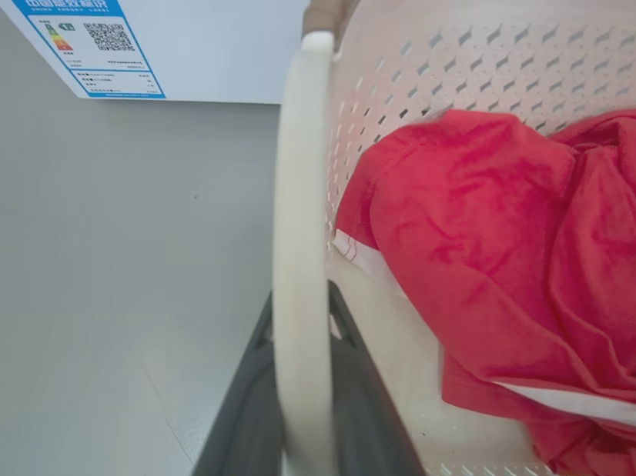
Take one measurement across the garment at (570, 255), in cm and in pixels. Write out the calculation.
True size: about 17.6 cm
Edges: (570, 126), (570, 473)
Size in the image = 473 - 126 = 347 px
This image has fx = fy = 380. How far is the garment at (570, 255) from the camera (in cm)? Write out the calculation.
Depth = focal length * true size / size in the image = 380 * 17.6 / 347 = 19.3 cm
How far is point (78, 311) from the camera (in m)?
0.23
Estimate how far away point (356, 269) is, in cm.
22.4
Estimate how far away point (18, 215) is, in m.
0.24
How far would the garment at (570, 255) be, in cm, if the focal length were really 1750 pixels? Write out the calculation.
Depth = focal length * true size / size in the image = 1750 * 17.6 / 347 = 88.8 cm
